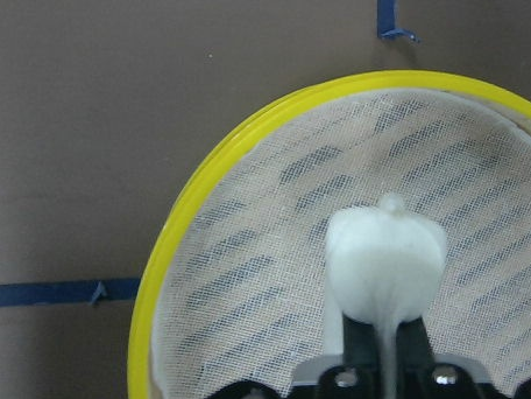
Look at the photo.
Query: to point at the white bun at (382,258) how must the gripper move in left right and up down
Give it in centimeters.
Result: right: 0.1 / up: 2.2
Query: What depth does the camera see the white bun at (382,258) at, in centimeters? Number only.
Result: 16.2
